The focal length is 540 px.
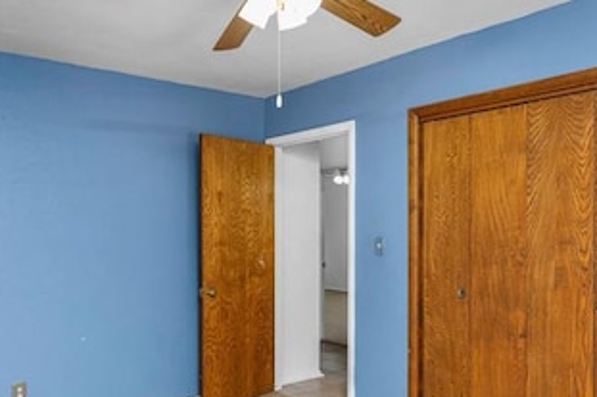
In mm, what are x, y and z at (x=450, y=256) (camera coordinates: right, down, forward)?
(850, 339, 3255)

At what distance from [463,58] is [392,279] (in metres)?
1.35

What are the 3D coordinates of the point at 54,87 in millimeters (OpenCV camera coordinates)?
(-1566, -709, 3348)

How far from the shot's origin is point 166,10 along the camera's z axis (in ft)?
8.73

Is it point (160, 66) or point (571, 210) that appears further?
point (160, 66)

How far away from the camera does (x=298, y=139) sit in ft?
14.0

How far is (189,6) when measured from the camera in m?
2.63

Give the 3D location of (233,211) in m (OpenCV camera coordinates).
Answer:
(-0.50, 0.10, 3.98)

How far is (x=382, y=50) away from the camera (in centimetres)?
343

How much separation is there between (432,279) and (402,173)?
665 millimetres

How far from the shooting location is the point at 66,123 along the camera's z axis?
11.1 ft

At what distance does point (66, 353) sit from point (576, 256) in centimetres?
294

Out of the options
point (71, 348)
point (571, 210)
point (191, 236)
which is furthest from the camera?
point (191, 236)

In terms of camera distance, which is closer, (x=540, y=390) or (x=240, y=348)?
(x=540, y=390)

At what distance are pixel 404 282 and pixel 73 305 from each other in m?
2.10

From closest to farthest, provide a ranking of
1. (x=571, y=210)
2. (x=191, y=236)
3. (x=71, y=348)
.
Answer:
1. (x=571, y=210)
2. (x=71, y=348)
3. (x=191, y=236)

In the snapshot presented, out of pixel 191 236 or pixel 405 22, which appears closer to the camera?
pixel 405 22

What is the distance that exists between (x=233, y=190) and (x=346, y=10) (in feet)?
7.03

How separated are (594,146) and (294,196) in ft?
7.90

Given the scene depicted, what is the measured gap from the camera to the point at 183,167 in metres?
3.98

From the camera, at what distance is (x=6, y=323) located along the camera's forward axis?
3.06 metres

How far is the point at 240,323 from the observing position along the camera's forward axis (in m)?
3.98

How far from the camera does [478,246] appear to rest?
3.12m
